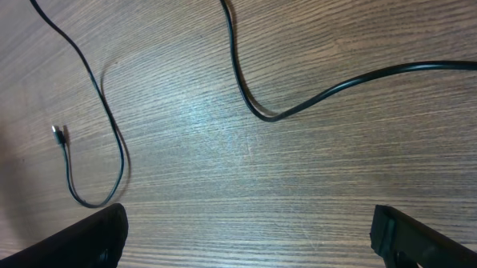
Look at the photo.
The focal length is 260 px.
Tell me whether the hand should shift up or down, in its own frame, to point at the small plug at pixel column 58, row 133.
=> down
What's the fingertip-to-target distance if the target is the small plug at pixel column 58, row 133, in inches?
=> 12.7 in
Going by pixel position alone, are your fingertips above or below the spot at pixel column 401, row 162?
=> below
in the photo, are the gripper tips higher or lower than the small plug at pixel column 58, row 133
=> lower
